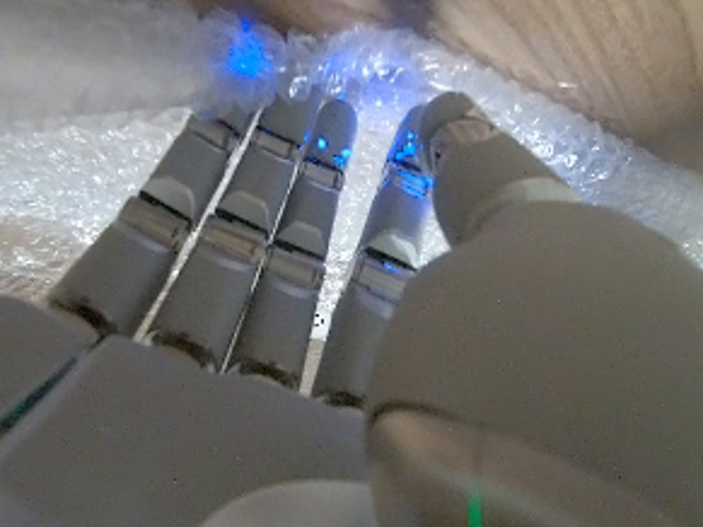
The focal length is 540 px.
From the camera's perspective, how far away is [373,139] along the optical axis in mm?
150

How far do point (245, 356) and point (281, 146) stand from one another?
4.7 centimetres

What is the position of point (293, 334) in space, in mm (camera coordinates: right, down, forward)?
(-12, 13, 109)

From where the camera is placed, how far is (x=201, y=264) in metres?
0.105

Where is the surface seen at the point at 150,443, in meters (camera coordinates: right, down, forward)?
(-0.023, 0.019, 0.061)

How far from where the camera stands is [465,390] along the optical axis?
0.053 m

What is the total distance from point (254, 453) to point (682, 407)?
0.143 ft

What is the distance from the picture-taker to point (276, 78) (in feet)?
0.420

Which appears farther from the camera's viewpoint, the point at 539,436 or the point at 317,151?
the point at 317,151

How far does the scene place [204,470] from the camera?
60 mm

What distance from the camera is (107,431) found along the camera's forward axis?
0.198ft

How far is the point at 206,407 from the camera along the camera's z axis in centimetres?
6.6

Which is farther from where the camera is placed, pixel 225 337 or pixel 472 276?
pixel 225 337

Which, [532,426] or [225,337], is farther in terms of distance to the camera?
[225,337]

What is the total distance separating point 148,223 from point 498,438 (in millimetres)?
79

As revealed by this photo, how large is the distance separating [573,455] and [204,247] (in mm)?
78

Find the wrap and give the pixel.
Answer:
[56, 112]

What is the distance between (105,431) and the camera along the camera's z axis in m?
0.060
